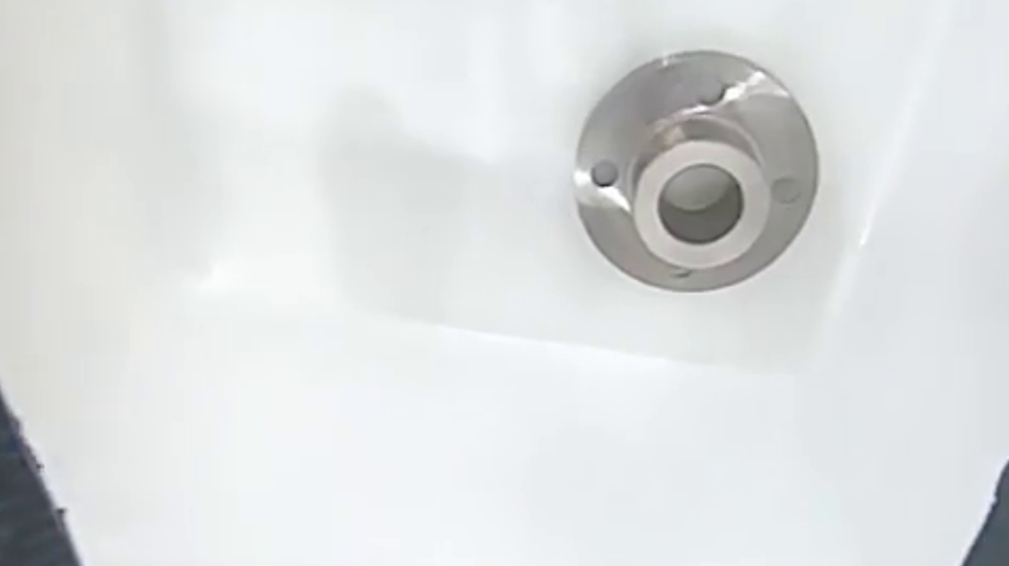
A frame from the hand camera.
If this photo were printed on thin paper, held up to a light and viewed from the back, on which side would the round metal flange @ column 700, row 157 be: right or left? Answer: left
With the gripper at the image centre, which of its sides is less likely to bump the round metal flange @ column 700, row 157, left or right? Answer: left
